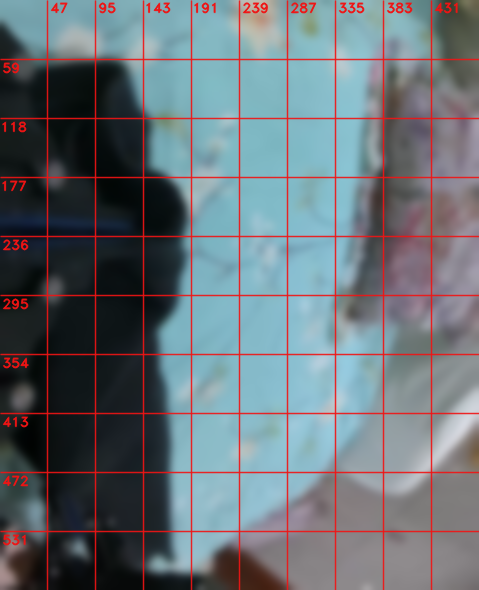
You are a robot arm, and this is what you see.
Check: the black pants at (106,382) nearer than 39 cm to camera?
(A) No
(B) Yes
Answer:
B
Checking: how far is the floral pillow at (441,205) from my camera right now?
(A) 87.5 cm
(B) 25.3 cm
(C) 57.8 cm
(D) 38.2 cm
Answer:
D
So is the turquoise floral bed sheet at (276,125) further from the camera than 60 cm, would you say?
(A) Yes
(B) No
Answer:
B
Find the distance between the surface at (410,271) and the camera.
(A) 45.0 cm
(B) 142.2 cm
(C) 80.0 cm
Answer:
A
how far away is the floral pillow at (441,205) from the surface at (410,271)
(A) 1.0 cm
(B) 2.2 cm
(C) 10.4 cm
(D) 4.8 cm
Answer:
C
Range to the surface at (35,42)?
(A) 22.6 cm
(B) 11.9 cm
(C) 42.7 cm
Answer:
B
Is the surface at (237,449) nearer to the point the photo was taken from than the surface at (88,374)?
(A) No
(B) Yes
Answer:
A
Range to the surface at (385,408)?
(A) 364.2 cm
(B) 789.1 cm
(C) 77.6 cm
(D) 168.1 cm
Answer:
C
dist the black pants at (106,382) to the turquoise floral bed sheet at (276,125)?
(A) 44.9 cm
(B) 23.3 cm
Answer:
B
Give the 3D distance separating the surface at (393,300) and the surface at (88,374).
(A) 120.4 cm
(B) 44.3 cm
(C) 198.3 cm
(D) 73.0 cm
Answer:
B
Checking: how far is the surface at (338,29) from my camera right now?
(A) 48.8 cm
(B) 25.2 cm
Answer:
B
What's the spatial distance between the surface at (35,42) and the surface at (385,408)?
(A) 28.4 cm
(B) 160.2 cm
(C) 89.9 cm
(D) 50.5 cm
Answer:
C
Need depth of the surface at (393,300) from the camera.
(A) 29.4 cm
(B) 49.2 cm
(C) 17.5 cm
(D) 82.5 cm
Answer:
B
